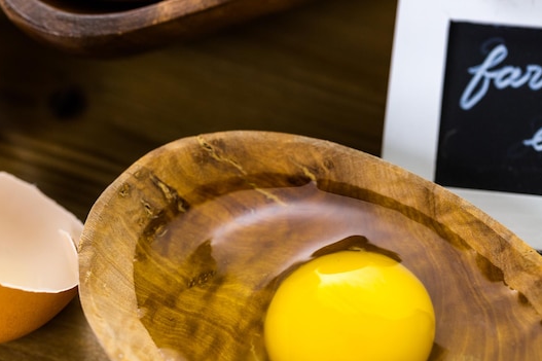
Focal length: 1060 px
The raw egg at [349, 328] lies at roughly 253 mm from the camera.
